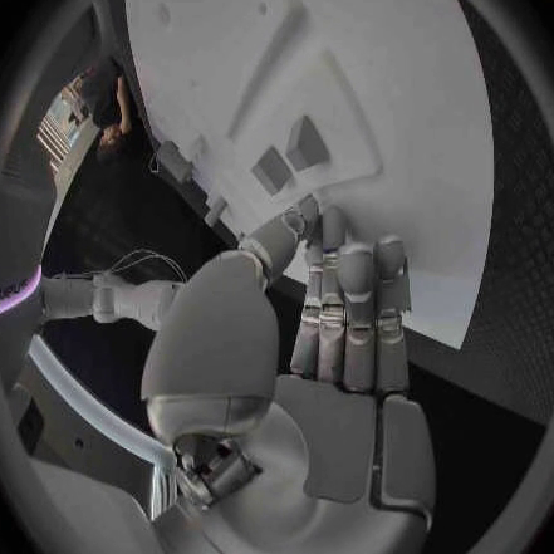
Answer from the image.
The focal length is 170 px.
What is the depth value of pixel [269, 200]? The estimated depth of pixel [269, 200] from the camera is 7 in.
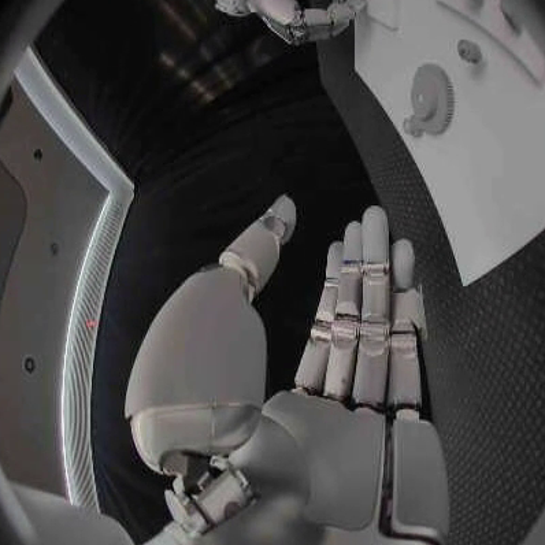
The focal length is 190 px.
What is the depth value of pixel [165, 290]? The estimated depth of pixel [165, 290] from the camera is 39 in.
